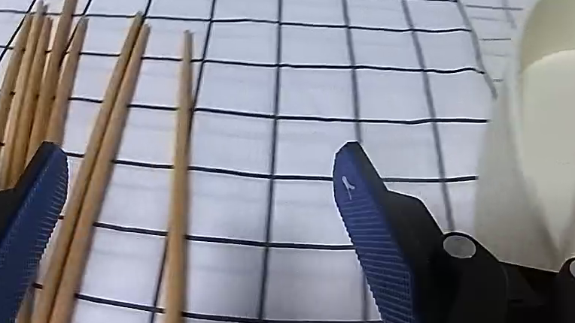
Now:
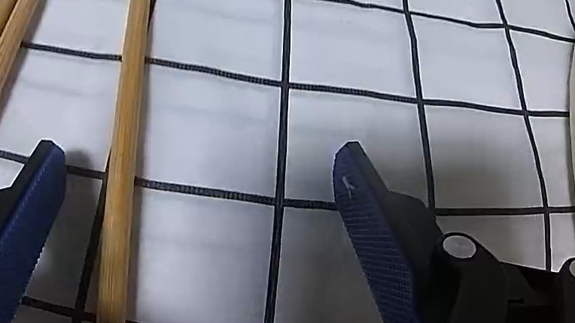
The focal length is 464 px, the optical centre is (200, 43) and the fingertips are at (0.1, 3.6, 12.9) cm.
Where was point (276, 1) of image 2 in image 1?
[268, 124]
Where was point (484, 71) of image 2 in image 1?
[414, 156]
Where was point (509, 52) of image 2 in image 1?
[434, 139]
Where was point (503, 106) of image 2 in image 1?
[425, 177]
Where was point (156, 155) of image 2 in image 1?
[197, 219]
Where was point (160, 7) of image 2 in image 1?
[195, 133]
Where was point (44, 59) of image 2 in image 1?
[125, 169]
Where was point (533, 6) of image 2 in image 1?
[460, 99]
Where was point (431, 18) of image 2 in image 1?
[377, 122]
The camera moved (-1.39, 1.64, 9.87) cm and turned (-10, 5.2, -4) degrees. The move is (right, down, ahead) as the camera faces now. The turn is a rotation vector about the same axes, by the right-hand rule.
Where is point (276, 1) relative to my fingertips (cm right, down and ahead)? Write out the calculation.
Match in image 1: (268, 124)
Lens distortion: small
Corrected for the turn = (268, 124) rotated by (10, -5.2, 4) degrees = (222, 45)
Parallax in x = 222 - 276 = -54 px
Pixels from centre = 222 - 200 = 22 px
Depth = (focal length * move right - pixels from centre * move ahead) / parallax = (464 * (-1.39) - 22 * 9.87) / (-54) = (-644.96 - 217.14) / (-54) = -862.1 / (-54) = 16.0 cm
Right of the camera = (x - centre x) * depth / focal length = (276 - 200) * 16.0 / 464 = 2.6 cm
Down from the camera = (y - centre y) * depth / focal length = (1 - 43) * 16.0 / 464 = -1.4 cm
From the fingertips = (right, down, depth) - fingertips = (2.6, -1.4, 16.0) - (0.1, 3.6, 12.9) = (2.5, -5.0, 3.1) cm
If I closed now, would that point be between the fingertips? no
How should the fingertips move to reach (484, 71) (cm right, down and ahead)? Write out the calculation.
Match in image 1: (414, 156)
Lens distortion: too large to triangulate
Estimated depth ≈ 14.9 cm
Right of the camera ≈ 10.6 cm
Down from the camera ≈ 1.0 cm
From the fingertips = (right, down, depth) - fingertips = (10.6, 1.0, 14.9) - (0.1, 3.6, 12.9) = (10.5, -2.6, 2.0) cm
If I closed now, would that point be between the fingertips? no
